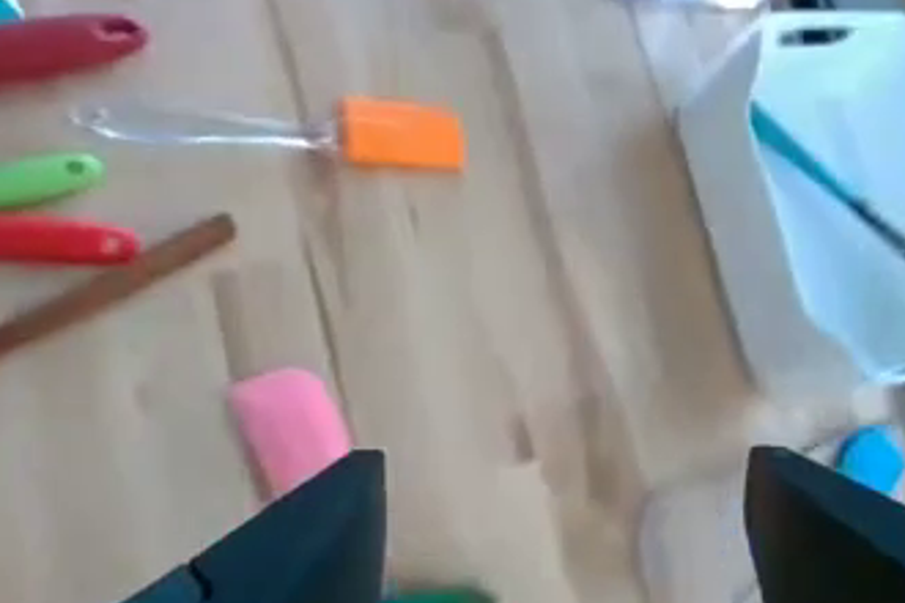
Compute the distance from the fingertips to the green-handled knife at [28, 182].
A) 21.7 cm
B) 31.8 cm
B) 31.8 cm
